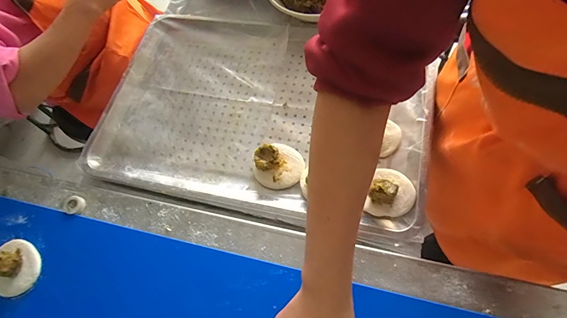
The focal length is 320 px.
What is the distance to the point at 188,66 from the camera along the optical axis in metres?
0.663

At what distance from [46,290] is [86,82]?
468 millimetres

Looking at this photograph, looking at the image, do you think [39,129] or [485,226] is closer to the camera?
[485,226]

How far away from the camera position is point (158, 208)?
0.510 metres

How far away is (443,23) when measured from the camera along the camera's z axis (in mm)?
246

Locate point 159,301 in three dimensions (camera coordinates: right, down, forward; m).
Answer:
(-0.177, 0.203, 0.453)

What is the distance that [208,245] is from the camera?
1.561ft

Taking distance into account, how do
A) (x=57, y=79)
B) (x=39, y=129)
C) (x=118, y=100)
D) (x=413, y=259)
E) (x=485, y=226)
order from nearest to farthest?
(x=413, y=259), (x=485, y=226), (x=57, y=79), (x=118, y=100), (x=39, y=129)

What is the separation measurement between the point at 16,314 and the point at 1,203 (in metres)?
0.185

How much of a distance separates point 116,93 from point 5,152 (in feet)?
3.428

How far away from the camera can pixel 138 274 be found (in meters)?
0.470

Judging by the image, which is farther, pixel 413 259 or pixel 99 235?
pixel 99 235

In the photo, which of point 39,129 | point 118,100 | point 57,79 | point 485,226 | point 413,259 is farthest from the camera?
point 39,129

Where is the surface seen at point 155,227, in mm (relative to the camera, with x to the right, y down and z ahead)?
(-198, 105, 494)

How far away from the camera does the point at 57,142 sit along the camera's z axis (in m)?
1.457

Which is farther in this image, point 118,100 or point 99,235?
point 118,100

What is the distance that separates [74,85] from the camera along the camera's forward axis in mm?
736

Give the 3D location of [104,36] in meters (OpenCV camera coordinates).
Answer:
(-0.413, -0.280, 0.745)

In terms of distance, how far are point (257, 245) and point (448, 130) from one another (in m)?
0.328

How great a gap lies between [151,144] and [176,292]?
0.271 m

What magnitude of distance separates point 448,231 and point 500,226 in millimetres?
155

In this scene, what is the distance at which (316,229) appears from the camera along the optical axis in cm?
31.8

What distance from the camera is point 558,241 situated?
0.390 metres
